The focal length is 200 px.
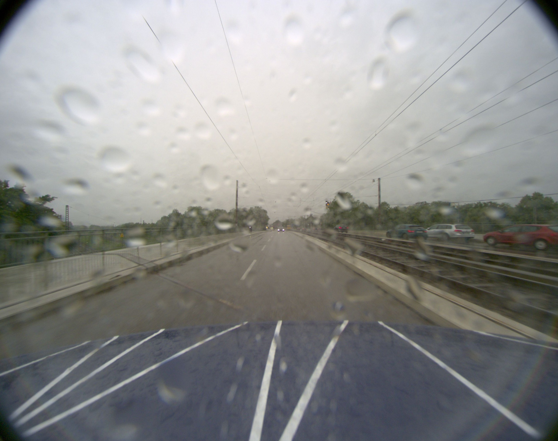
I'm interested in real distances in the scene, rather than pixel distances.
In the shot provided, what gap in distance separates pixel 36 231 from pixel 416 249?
120 feet

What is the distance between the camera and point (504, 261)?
7.14m

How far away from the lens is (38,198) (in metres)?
23.4

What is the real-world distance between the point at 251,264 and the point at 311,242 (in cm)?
712

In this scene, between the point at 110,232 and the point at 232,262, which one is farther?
the point at 110,232

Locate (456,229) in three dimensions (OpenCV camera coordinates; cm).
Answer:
(1455, 51, 1616)

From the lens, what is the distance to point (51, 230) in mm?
24673

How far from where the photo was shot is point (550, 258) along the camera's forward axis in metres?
10.3

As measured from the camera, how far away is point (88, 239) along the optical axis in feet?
30.1

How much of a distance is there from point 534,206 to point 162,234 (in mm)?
81973

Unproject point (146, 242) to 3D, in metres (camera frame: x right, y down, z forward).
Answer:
(-8.96, 1.33, 13.11)

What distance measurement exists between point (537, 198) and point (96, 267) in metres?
83.7

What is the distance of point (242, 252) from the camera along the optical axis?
11694 mm

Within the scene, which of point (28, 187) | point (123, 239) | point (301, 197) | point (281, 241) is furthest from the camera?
point (301, 197)

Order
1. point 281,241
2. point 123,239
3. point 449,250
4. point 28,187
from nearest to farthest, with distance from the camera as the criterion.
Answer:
point 449,250
point 123,239
point 281,241
point 28,187

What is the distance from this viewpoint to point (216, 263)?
841cm

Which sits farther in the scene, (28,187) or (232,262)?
(28,187)

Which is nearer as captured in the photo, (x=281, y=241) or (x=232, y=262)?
(x=232, y=262)

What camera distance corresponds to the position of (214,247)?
13.1 meters

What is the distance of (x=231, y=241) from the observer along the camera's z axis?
57.4 ft

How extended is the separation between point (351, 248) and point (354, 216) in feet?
201

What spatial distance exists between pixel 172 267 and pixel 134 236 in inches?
248

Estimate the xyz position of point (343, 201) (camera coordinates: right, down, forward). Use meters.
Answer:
(23.16, -7.64, 71.14)
